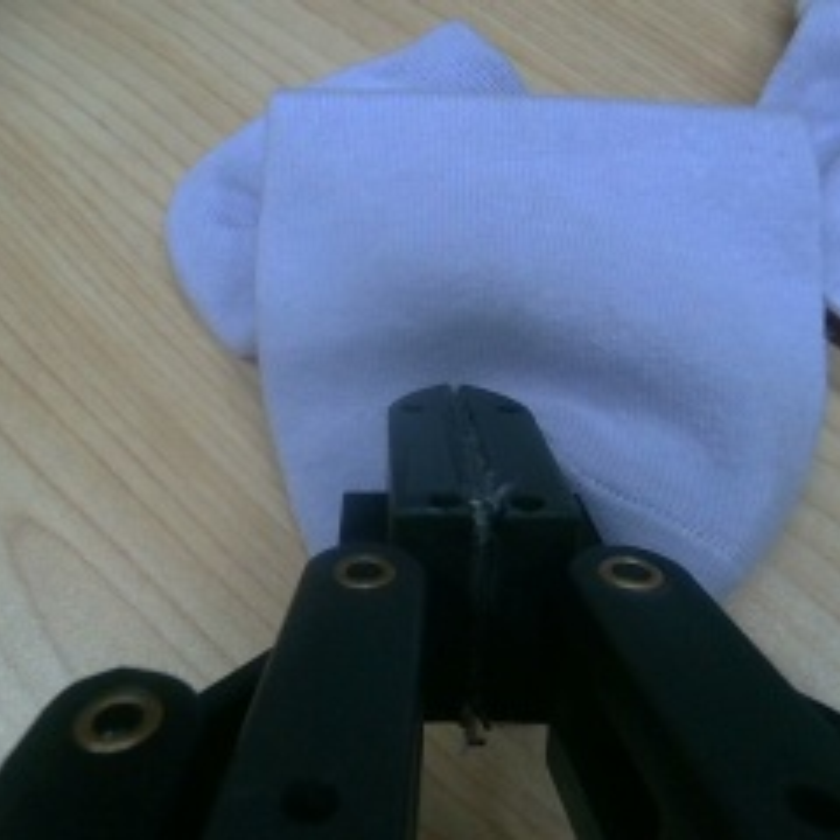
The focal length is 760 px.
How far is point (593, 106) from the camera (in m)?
0.100
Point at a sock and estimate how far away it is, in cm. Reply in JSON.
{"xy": [540, 250], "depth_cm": 9.6}
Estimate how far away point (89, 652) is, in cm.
10.6
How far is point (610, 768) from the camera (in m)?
0.065
